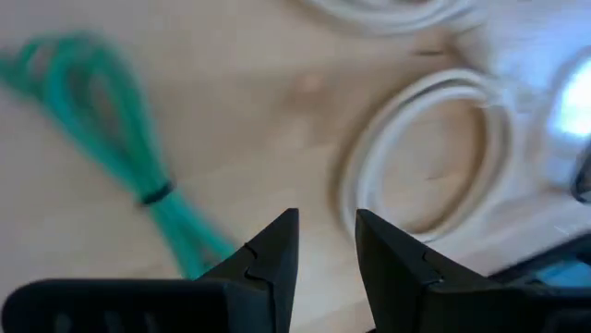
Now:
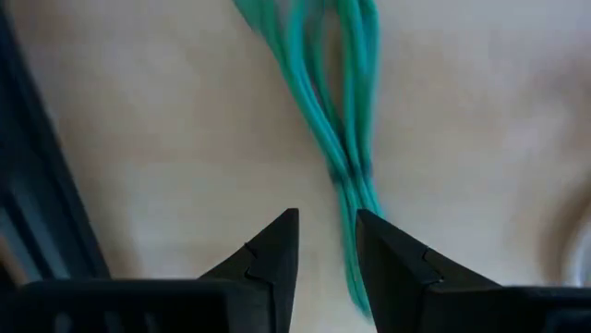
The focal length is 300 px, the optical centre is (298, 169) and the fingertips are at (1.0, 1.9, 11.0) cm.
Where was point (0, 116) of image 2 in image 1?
out of view
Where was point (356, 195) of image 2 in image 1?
[169, 209]
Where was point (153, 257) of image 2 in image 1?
out of view
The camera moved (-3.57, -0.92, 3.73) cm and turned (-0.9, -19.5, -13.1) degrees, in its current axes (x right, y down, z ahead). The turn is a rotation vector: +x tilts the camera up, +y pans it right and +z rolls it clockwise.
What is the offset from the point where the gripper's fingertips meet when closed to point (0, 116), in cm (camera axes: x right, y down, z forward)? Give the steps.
In image 1: out of view, so can't triangulate
Depth: about 11.1 cm
Right of the camera: about -11.2 cm
Down from the camera: about -2.0 cm
From the fingertips = (right, down, depth) - fingertips = (-11.2, -2.0, 11.1) - (1.0, 1.9, 11.0) = (-12.2, -3.9, 0.1) cm
Would the fingertips close on that exact spot? no
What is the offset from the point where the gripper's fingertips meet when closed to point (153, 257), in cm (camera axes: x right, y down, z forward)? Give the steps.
In image 1: out of view, so can't triangulate
Depth: about 16.0 cm
Right of the camera = (x - centre x) * depth / focal length = (153 - 298) * 16.0 / 300 = -7.7 cm
Down from the camera = (y - centre y) * depth / focal length = (257 - 169) * 16.0 / 300 = 4.7 cm
From the fingertips = (right, down, depth) - fingertips = (-7.7, 4.7, 16.0) - (1.0, 1.9, 11.0) = (-8.7, 2.8, 5.0) cm
Would the fingertips close on that exact spot? no
